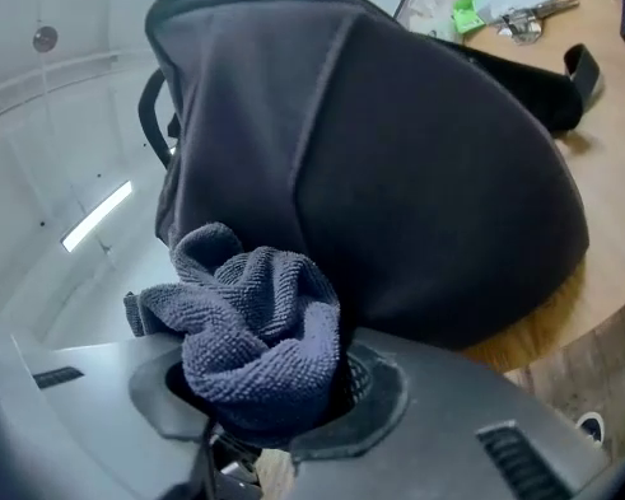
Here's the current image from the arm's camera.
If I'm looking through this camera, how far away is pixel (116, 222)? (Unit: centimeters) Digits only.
221.0
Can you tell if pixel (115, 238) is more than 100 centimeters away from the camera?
Yes.
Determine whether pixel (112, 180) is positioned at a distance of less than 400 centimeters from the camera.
Yes.
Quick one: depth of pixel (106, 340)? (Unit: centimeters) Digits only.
172.1
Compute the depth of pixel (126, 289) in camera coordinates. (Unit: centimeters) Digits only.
223.7
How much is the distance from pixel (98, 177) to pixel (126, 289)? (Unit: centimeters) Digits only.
183.9
